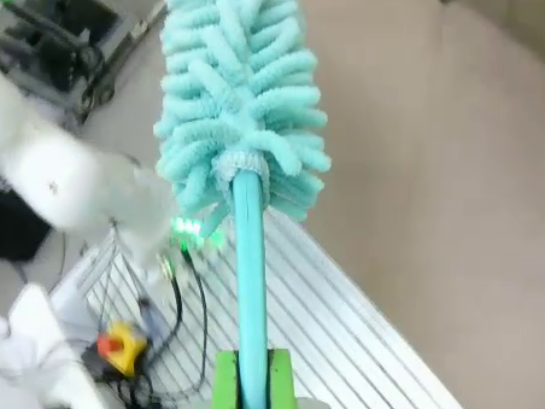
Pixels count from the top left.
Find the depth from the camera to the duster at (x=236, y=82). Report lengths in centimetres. 14.7 cm
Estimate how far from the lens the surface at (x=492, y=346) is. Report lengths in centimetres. 46.7 cm
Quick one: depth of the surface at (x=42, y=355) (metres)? 0.785 m
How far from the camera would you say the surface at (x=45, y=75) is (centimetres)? 193.5 cm
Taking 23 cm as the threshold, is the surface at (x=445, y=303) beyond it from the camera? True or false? true
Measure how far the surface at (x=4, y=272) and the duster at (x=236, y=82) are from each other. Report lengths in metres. 2.609 m
